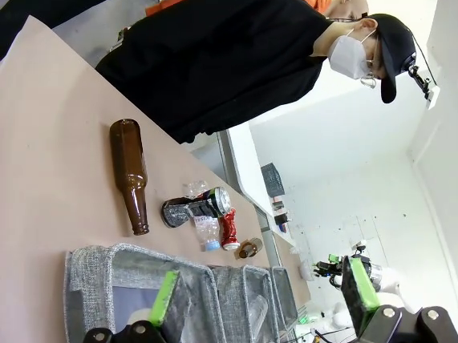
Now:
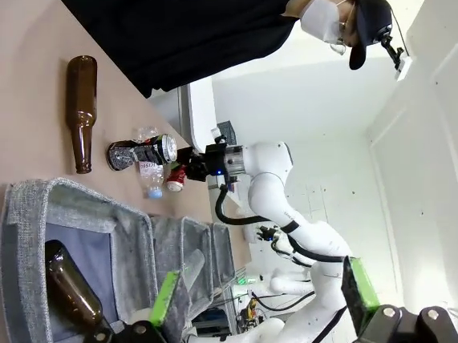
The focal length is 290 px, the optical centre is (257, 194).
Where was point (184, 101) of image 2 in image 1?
[227, 150]
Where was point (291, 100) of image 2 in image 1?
[329, 133]
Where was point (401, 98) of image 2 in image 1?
[435, 112]
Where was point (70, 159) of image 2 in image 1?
[125, 221]
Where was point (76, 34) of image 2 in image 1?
[113, 98]
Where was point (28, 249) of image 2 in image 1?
[95, 314]
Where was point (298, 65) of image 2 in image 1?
[330, 97]
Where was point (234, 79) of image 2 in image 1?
[270, 121]
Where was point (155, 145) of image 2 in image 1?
[208, 199]
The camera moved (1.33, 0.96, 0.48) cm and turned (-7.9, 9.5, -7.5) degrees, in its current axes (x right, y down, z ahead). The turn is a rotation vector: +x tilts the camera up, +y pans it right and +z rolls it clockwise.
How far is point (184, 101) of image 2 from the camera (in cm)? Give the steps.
In image 1: (227, 150)
Lens distortion: too large to triangulate
Depth ≈ 131.1 cm
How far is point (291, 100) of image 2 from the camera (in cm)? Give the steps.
In image 1: (329, 133)
Lens distortion: small
Corrected for the turn = (329, 133) rotated by (7.9, -9.5, 7.5) degrees = (291, 99)
Disparity in y = 99 − 100 = -1 px, too small to triangulate
Depth ≈ 296.1 cm
